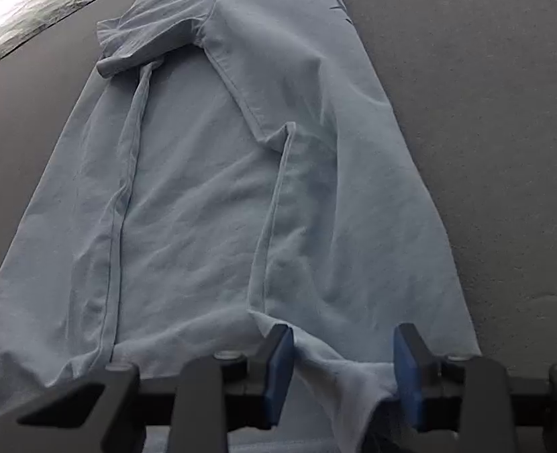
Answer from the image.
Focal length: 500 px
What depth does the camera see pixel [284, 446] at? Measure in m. 0.158 meters
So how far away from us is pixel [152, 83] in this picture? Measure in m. 0.412 meters
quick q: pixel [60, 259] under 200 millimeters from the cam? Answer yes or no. No
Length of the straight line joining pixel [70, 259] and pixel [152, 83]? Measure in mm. 179 millimeters
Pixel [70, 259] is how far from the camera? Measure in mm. 307 millimeters
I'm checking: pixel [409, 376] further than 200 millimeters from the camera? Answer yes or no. No
